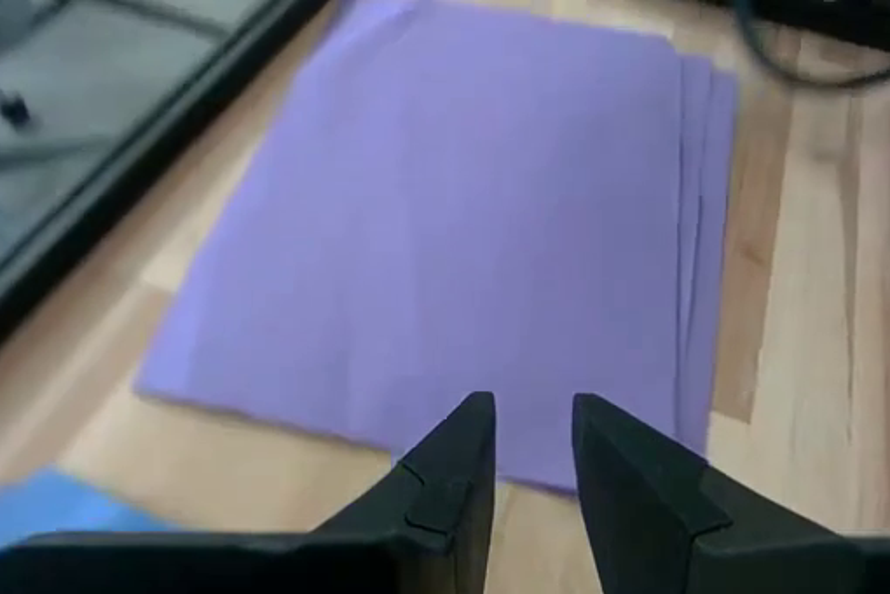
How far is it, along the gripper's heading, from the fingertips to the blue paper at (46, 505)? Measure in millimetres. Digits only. 75
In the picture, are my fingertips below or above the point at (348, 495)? above
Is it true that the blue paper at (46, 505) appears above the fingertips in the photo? no
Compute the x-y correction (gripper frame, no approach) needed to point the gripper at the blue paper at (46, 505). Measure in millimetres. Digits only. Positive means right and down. -171, 80
